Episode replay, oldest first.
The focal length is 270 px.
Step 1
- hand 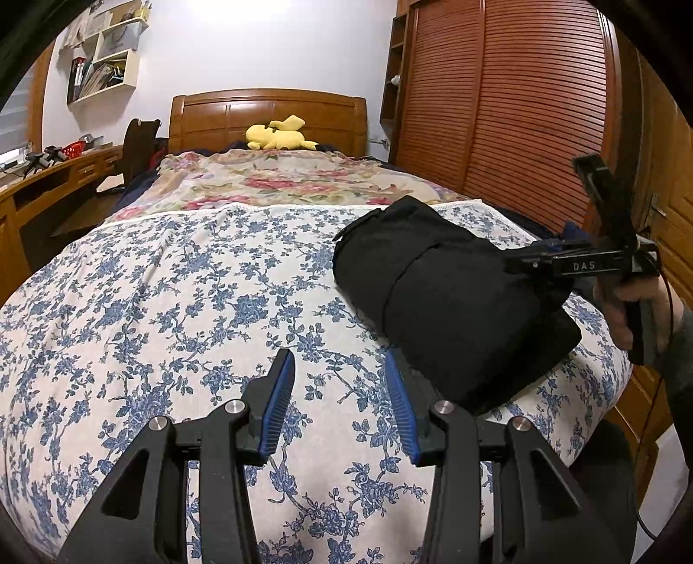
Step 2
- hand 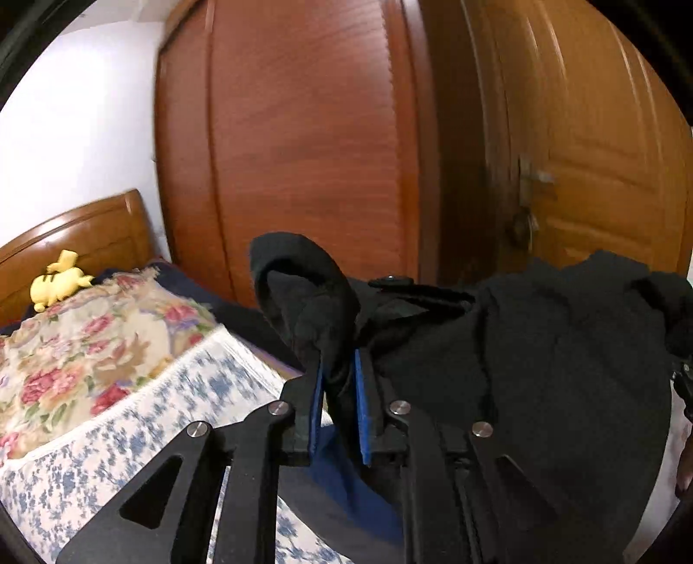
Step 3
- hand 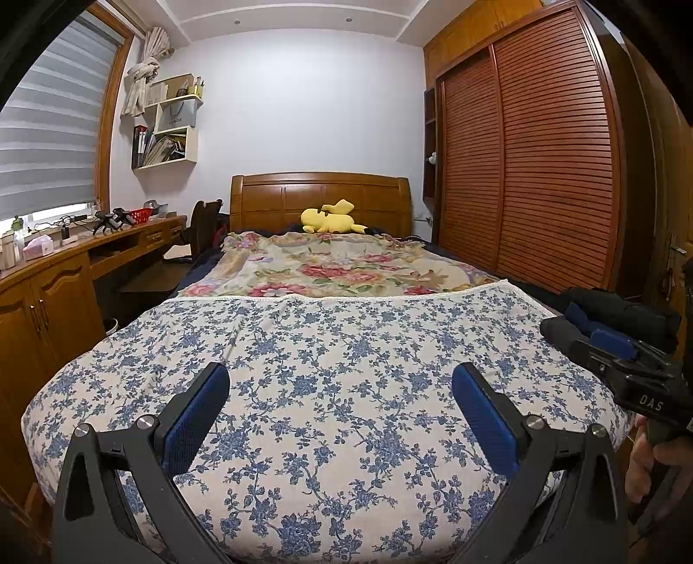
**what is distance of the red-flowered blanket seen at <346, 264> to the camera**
The red-flowered blanket seen at <346, 264> sits about 52.4 in away.

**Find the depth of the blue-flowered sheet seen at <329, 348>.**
I'd say 23.7 in.

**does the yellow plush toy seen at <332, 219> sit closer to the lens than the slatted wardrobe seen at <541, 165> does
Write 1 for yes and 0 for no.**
0

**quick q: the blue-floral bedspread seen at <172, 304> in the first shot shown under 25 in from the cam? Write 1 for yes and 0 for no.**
1

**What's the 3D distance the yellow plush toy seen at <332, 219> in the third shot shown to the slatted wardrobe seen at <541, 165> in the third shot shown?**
Close to 53.4 in.

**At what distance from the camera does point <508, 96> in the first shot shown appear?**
Estimated at 28.0 in.

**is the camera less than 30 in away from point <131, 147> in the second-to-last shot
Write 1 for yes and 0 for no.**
0

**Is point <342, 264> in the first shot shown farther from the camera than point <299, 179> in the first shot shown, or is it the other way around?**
Point <299, 179> in the first shot shown is farther.

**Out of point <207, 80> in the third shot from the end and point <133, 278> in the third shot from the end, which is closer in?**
Point <133, 278> in the third shot from the end is nearer the lens.

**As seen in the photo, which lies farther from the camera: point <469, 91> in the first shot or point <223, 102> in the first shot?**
Point <223, 102> in the first shot sits farther back.

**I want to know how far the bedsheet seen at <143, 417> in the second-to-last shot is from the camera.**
15.3 in.

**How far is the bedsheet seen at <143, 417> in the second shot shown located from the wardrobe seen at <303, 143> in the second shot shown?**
Approximately 25.5 in.

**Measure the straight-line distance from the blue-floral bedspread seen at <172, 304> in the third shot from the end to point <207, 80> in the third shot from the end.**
Best guess: 71.6 in.

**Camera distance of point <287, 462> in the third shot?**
Roughly 11.5 in.

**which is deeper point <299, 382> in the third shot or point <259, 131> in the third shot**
Looks like point <259, 131> in the third shot.

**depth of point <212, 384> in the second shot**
Its depth is about 18.2 in.

